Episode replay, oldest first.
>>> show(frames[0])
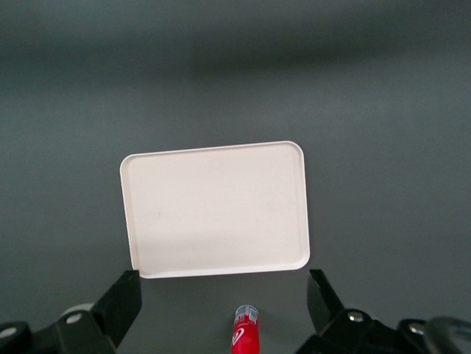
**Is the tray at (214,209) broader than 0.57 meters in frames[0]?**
no

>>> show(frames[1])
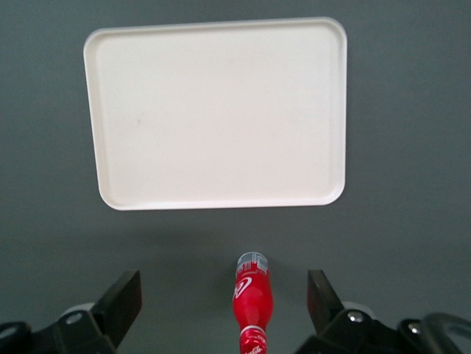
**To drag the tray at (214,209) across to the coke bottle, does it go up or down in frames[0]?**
down

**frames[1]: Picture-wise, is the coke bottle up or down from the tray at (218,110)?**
down

